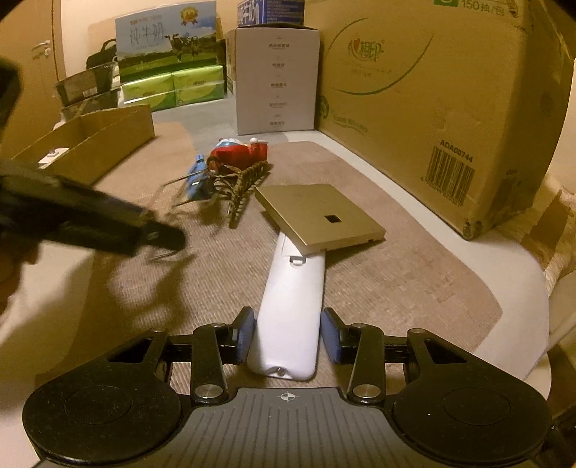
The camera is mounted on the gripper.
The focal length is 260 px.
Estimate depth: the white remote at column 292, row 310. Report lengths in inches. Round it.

6 in

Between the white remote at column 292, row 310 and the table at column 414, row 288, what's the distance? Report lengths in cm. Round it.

10 cm

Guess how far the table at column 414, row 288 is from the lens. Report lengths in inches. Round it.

7 in

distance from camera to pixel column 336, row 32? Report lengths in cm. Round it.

29 cm

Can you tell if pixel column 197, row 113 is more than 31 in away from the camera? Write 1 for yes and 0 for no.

0

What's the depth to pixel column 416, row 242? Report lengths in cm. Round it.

23 cm

